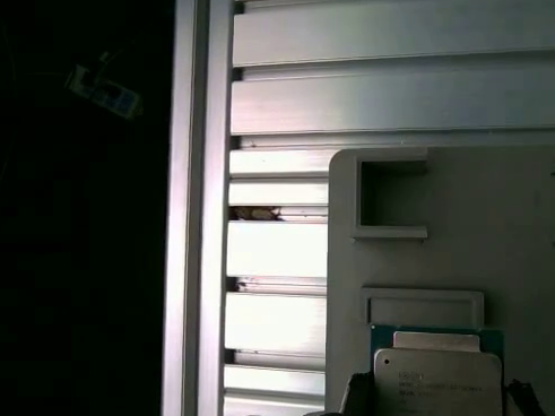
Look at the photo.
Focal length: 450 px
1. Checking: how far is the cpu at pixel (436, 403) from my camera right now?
around 14.3 cm
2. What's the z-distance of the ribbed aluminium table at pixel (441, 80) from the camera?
around 22.8 cm
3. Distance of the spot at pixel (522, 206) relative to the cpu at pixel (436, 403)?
around 10.8 cm
